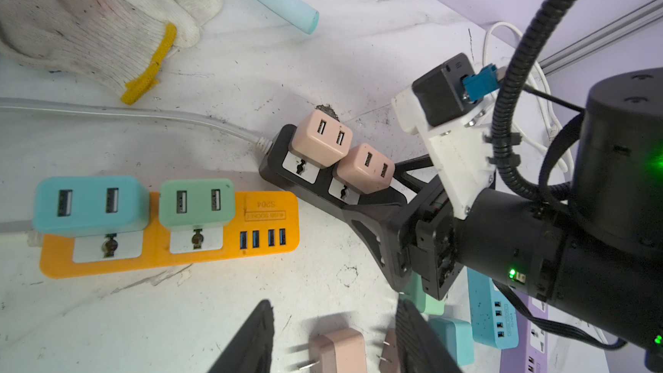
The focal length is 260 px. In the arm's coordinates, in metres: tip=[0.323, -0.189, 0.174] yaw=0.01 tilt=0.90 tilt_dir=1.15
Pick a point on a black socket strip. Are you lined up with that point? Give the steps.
Black socket strip: at (276, 166)
Spot straight below the gripper: (252, 286)
Error right in the image ≈ 0.004 m
Error up in the image ≈ 0.093 m
Image right, in the arm's axes = (cos(yaw), sin(yaw)) = (cos(0.01), sin(0.01)) = (1.000, 0.010)
Image up, in the arm's axes = (-sin(yaw), cos(yaw)) = (-0.010, 1.000)
Move = error right × image right + error up × image up = 0.004 × (1.000, 0.010) + 0.093 × (-0.010, 1.000) = (0.003, 0.093) m
Goal = tip + move = (0.323, -0.189) + (0.003, 0.093) = (0.326, -0.096) m
Length of the move = √(0.003² + 0.093²) = 0.093 m
Lined up (within 0.02 m)? 0.093 ≥ 0.02, so no
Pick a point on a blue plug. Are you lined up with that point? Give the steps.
Blue plug: at (89, 201)
Spot straight below the gripper: (252, 286)
Error right in the image ≈ -0.100 m
Error up in the image ≈ 0.046 m
Image right, in the arm's axes = (cos(yaw), sin(yaw)) = (cos(0.01), sin(0.01)) = (1.000, 0.010)
Image up, in the arm's axes = (-sin(yaw), cos(yaw)) = (-0.010, 1.000)
Move = error right × image right + error up × image up = -0.100 × (1.000, 0.010) + 0.046 × (-0.010, 1.000) = (-0.100, 0.045) m
Goal = tip + move = (0.323, -0.189) + (-0.100, 0.045) = (0.223, -0.144) m
Length of the move = √((-0.100)² + 0.045²) = 0.110 m
Lined up (within 0.02 m)? 0.110 ≥ 0.02, so no
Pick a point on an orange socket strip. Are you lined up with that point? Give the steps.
Orange socket strip: at (264, 221)
Spot straight below the gripper: (252, 286)
Error right in the image ≈ -0.002 m
Error up in the image ≈ 0.048 m
Image right, in the arm's axes = (cos(yaw), sin(yaw)) = (cos(0.01), sin(0.01)) = (1.000, 0.010)
Image up, in the arm's axes = (-sin(yaw), cos(yaw)) = (-0.010, 1.000)
Move = error right × image right + error up × image up = -0.002 × (1.000, 0.010) + 0.048 × (-0.010, 1.000) = (-0.002, 0.048) m
Goal = tip + move = (0.323, -0.189) + (-0.002, 0.048) = (0.321, -0.141) m
Length of the move = √((-0.002)² + 0.048²) = 0.048 m
Lined up (within 0.02 m)? 0.048 ≥ 0.02, so no
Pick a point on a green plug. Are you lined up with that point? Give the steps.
Green plug: at (197, 201)
Spot straight below the gripper: (252, 286)
Error right in the image ≈ -0.051 m
Error up in the image ≈ 0.051 m
Image right, in the arm's axes = (cos(yaw), sin(yaw)) = (cos(0.01), sin(0.01)) = (1.000, 0.010)
Image up, in the arm's axes = (-sin(yaw), cos(yaw)) = (-0.010, 1.000)
Move = error right × image right + error up × image up = -0.051 × (1.000, 0.010) + 0.051 × (-0.010, 1.000) = (-0.052, 0.050) m
Goal = tip + move = (0.323, -0.189) + (-0.052, 0.050) = (0.271, -0.139) m
Length of the move = √((-0.052)² + 0.050²) = 0.072 m
Lined up (within 0.02 m)? 0.072 ≥ 0.02, so no
